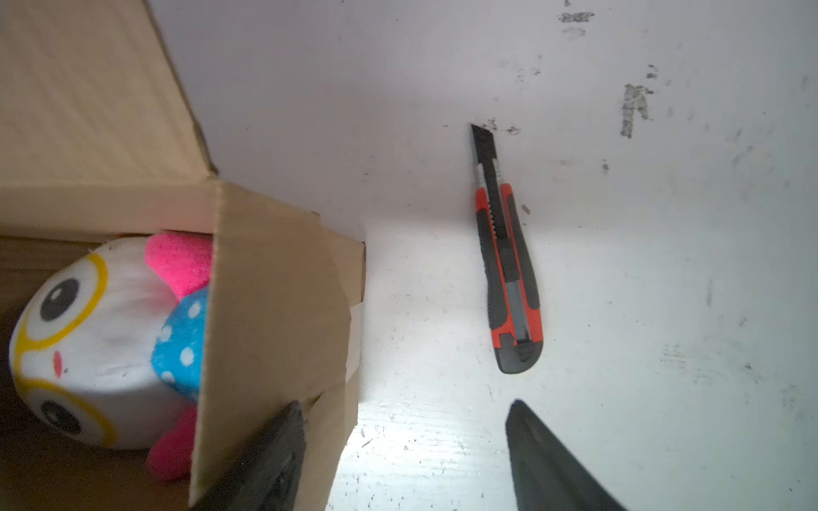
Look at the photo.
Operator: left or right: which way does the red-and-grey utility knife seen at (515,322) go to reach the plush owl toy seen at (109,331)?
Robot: left
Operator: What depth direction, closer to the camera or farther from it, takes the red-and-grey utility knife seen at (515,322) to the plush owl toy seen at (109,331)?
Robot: closer
